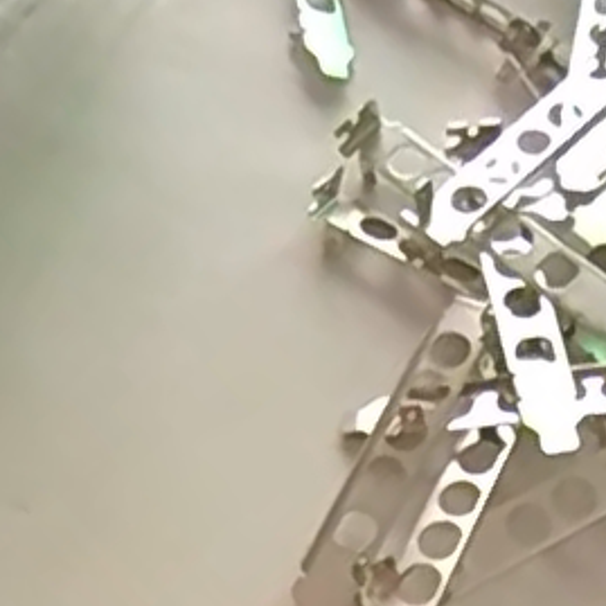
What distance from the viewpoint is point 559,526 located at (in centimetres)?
35.6

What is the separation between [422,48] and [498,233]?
9.4 centimetres

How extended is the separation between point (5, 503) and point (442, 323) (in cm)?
14.4

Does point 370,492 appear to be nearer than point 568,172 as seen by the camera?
Yes

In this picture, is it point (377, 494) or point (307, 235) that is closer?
point (377, 494)

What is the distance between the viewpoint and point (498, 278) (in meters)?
0.400

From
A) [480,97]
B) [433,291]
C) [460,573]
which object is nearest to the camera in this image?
[460,573]

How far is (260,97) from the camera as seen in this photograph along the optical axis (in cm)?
46.7

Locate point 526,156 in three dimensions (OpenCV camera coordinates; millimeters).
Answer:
(73, -47, 418)

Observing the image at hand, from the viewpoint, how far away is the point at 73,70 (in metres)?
0.462

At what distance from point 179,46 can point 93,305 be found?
0.365ft

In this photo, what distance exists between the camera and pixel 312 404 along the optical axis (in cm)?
40.1

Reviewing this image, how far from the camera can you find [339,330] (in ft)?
1.357

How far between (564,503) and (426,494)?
40 millimetres

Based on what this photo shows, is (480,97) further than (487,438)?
Yes

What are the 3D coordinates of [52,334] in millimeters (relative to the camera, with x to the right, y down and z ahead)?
(-79, 11, 414)

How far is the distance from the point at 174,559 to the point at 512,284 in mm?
134

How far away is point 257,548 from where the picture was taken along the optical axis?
374 millimetres

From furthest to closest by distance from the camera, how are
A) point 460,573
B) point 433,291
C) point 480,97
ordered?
1. point 480,97
2. point 433,291
3. point 460,573

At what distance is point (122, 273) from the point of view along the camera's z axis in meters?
0.427

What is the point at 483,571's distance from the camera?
0.352 meters

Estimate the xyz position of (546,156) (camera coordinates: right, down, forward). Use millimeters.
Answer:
(79, -47, 416)

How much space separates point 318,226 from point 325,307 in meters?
0.027
